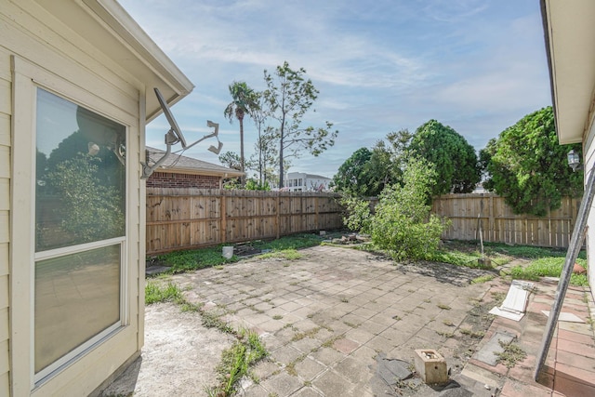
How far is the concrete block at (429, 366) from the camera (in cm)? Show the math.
Edge pixels: (431, 348), (431, 384)
Physical span ~ 27.2 cm
Apparent span = 384 - 348 = 36 px
Focal length ~ 260 px
Depth = focal length * physical span / apparent span = 260 * 27.2 / 36 = 196.4 cm
